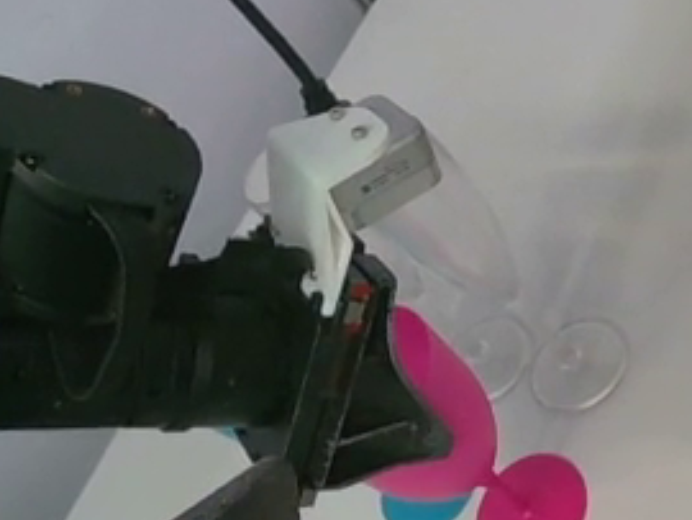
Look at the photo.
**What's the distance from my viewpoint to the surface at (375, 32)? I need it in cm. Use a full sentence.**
The surface at (375, 32) appears at a camera distance of 103.8 cm.

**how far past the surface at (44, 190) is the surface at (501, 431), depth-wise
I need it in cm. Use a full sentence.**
The surface at (501, 431) is more remote from the camera than the surface at (44, 190) by 31.8 cm.

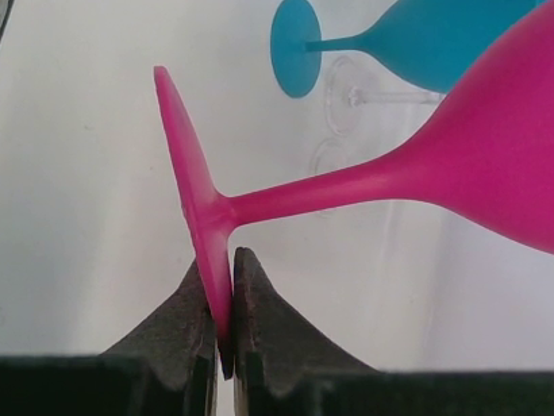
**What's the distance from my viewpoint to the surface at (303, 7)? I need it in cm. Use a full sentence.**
The surface at (303, 7) appears at a camera distance of 39.7 cm.

